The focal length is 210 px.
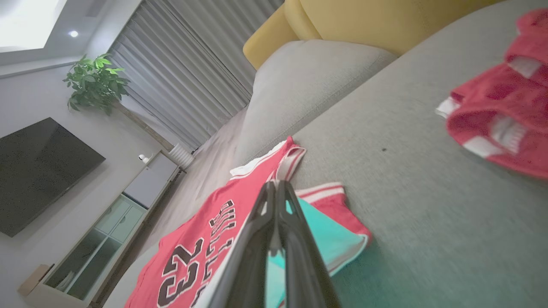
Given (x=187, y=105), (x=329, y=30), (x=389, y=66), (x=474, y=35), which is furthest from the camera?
(x=187, y=105)

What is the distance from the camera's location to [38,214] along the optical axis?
1684 millimetres

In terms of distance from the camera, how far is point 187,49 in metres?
3.154

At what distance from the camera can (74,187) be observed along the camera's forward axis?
2064 mm

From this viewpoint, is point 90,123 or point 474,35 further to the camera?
point 90,123

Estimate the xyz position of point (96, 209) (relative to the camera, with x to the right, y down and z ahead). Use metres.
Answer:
(-1.811, 0.389, 2.105)

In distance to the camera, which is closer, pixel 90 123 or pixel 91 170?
pixel 91 170

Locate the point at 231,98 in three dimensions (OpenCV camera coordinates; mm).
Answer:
(-716, -1220, 3535)

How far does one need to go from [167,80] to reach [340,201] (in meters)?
3.955

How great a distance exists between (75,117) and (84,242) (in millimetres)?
1667

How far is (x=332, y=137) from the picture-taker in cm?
29.7

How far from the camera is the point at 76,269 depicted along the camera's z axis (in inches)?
65.09

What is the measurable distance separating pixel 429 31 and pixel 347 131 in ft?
1.200

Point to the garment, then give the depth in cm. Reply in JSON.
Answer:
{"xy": [201, 239], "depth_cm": 33.9}

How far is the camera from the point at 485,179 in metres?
0.136

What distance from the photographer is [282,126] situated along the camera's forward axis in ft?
1.957

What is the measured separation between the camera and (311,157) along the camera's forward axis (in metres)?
0.292

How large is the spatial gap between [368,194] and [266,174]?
179mm
